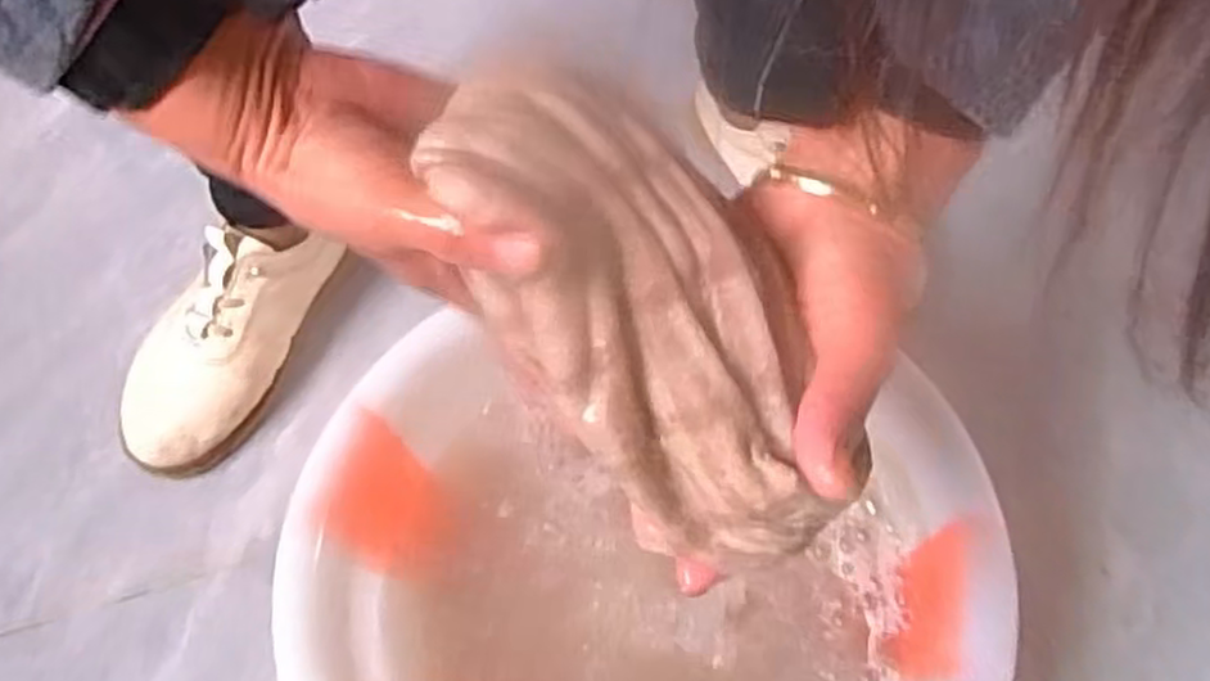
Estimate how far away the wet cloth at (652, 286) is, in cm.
31.0
